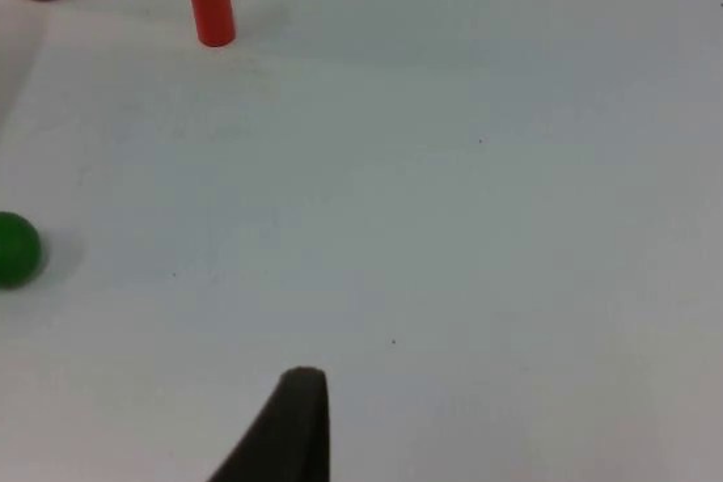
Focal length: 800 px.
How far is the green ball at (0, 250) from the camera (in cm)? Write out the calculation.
Real size ≈ 4.4 cm
Endpoints: (0, 211), (0, 288)
Size in the image = 288 − 211 = 77 px
Distance = focal length × real size ÷ size in the image = 800 × 4.4 ÷ 77 = 45.7 cm
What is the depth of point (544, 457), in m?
0.405
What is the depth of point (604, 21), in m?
0.637
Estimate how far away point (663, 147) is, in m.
0.547
